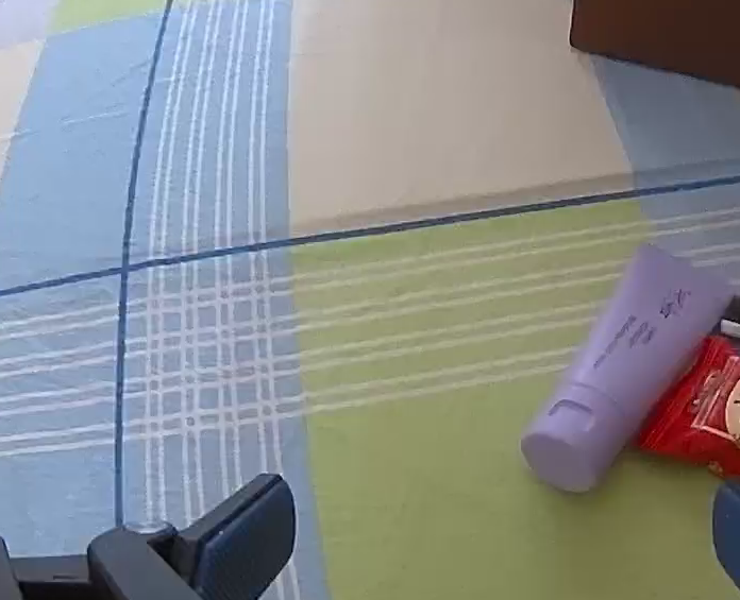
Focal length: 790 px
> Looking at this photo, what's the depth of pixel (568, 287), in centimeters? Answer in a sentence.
From where the picture was taken, pixel (568, 287) is about 30.1 centimeters away.
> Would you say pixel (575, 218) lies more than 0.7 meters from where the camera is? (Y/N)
N.
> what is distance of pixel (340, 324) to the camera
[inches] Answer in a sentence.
The camera is separated from pixel (340, 324) by 11.9 inches.
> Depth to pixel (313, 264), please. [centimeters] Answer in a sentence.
The range from the camera to pixel (313, 264) is 31.8 centimeters.
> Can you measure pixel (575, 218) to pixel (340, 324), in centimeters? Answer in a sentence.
Pixel (575, 218) and pixel (340, 324) sit about 10.6 centimeters from each other.
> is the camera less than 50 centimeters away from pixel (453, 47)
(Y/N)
Y.
